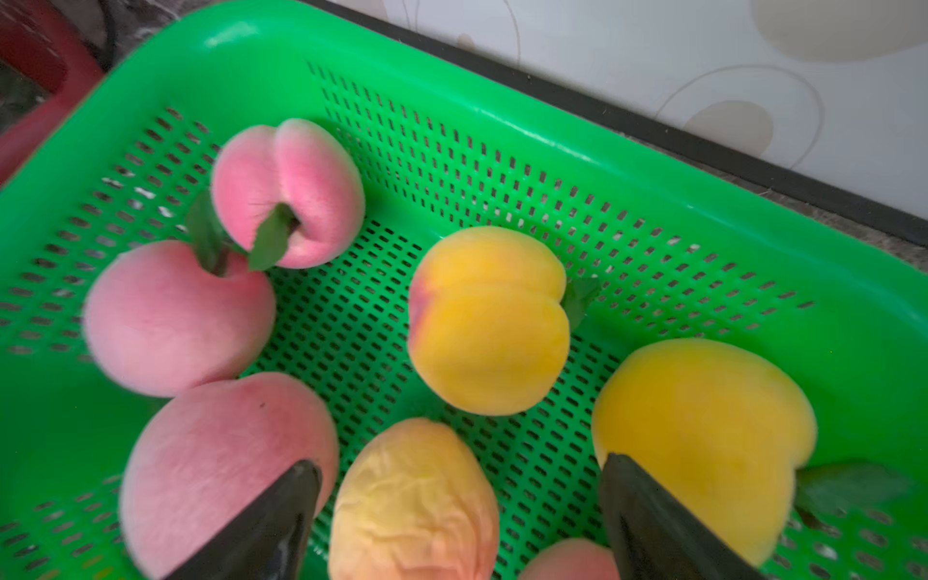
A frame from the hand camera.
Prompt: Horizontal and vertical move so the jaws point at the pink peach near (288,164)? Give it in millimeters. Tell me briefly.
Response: Adjust 87 millimetres left and 67 millimetres up.

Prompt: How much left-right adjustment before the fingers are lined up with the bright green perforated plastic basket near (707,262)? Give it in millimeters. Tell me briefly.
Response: Something like 96 millimetres right.

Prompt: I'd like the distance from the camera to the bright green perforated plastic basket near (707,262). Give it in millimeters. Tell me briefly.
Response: That's 128 millimetres.

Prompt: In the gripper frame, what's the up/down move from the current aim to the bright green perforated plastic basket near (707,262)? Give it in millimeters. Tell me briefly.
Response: 39 millimetres up in the tool frame.

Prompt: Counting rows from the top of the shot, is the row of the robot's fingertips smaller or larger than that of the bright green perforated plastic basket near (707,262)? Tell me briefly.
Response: The row number is larger for the robot's fingertips.

